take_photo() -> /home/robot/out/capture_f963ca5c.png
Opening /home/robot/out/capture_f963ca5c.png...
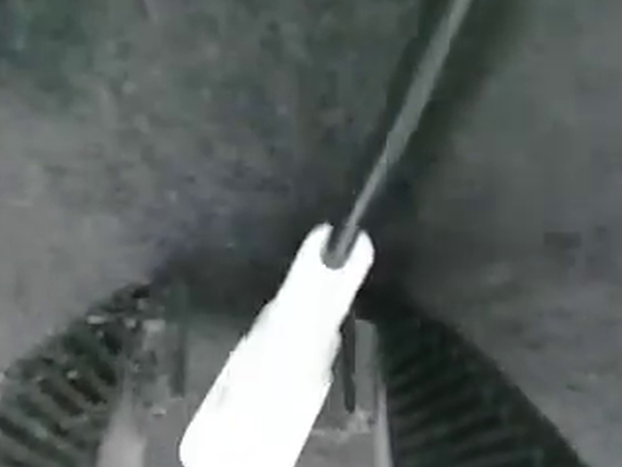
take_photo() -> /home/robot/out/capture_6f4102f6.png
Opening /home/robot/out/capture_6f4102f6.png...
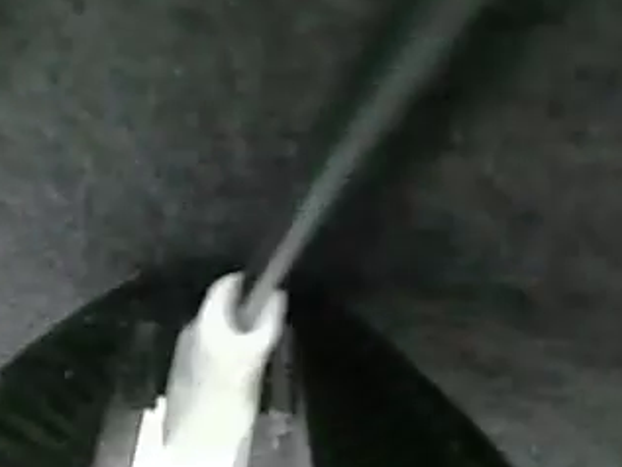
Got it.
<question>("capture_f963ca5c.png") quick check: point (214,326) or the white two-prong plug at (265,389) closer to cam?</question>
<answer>The white two-prong plug at (265,389).</answer>
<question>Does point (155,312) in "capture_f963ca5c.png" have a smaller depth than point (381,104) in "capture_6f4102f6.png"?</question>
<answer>No.</answer>
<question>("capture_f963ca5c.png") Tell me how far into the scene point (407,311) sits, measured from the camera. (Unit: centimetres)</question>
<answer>12.3cm.</answer>
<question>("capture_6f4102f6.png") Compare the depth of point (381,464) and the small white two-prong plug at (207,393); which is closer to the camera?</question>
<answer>Point (381,464).</answer>
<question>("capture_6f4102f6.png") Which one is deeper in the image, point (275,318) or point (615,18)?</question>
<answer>Point (275,318).</answer>
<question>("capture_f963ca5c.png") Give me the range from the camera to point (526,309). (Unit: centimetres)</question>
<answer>12.0cm.</answer>
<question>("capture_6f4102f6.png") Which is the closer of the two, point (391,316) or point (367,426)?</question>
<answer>Point (367,426).</answer>
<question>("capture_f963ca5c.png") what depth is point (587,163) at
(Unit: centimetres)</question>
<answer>9.8cm.</answer>
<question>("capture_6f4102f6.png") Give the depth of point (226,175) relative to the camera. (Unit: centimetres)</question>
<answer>10.8cm.</answer>
